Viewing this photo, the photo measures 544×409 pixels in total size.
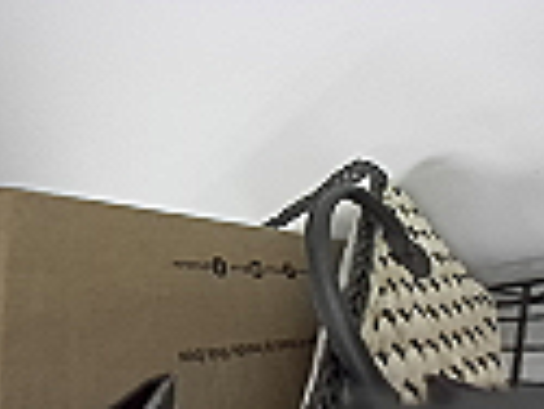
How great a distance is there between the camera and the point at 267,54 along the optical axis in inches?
13.45

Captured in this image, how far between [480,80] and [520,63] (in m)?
0.02

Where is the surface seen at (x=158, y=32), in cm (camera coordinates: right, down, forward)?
(-12.0, -18.2, 39.4)

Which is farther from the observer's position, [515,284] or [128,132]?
[128,132]

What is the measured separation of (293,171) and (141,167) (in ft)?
0.96

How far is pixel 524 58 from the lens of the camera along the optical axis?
24.5 centimetres

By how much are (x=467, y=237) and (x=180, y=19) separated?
0.34 m

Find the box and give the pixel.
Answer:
[106,293]

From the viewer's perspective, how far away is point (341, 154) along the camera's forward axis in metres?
0.38

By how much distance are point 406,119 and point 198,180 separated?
0.32 metres

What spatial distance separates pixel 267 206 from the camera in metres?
0.50

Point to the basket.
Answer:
[419, 306]

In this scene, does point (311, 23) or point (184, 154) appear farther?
point (184, 154)

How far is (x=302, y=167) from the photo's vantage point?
420 millimetres

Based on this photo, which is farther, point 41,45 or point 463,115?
point 41,45

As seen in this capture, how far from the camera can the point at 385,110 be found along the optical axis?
0.32m

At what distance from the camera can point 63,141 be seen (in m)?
0.68

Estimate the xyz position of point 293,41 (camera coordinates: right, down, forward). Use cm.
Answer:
(1.8, -13.6, 32.0)

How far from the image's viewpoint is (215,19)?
0.35 metres
